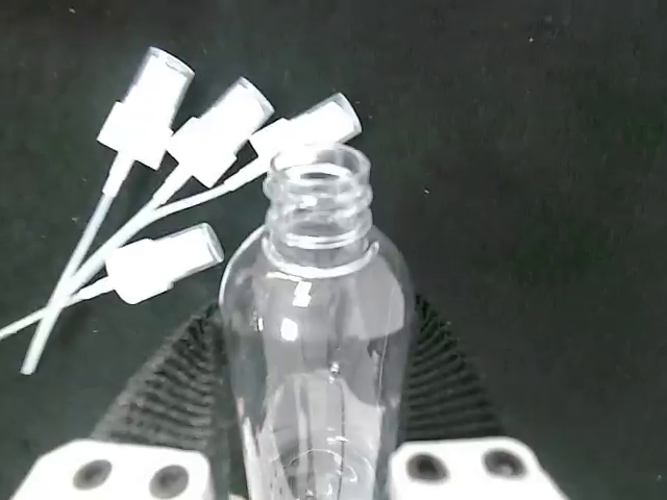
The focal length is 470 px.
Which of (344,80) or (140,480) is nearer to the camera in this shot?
(140,480)

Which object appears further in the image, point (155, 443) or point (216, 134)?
point (216, 134)

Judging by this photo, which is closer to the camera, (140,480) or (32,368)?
(140,480)

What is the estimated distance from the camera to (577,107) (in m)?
0.212

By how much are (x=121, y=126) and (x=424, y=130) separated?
0.124 meters

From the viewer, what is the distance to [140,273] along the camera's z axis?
0.188 meters

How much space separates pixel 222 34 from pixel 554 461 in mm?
248

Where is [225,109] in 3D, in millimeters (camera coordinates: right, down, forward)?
(-40, -53, 187)

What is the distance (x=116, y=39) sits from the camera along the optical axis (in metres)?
0.188

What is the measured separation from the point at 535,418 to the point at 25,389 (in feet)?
0.757

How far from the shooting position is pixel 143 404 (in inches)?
3.57

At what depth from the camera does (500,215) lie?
0.214m

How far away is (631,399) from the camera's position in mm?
232

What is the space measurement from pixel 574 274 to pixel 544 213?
33 mm

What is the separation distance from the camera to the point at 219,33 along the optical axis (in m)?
0.192

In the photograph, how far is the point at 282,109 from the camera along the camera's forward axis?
0.199 metres

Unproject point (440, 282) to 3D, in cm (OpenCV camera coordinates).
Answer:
(5.2, 1.8, 21.5)

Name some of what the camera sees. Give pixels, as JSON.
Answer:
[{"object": "open bottle", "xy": [314, 396]}]
